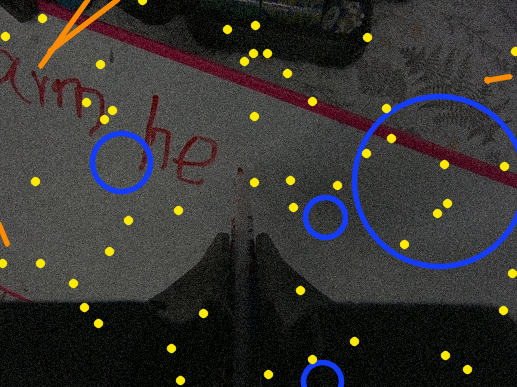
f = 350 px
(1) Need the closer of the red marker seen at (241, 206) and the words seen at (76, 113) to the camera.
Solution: The red marker
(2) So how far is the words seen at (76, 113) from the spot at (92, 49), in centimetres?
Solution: 4.4 cm
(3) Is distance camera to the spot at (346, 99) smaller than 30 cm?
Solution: No
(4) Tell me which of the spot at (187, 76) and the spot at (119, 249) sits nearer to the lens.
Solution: The spot at (187, 76)
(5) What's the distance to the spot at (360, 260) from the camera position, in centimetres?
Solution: 21.3 cm
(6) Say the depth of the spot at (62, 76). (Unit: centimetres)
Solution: 20.7 cm
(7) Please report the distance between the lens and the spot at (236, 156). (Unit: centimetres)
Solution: 20.2 cm
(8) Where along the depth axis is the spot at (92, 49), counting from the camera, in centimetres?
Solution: 19.4 cm
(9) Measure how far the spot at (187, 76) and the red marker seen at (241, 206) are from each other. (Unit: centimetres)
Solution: 8.0 cm
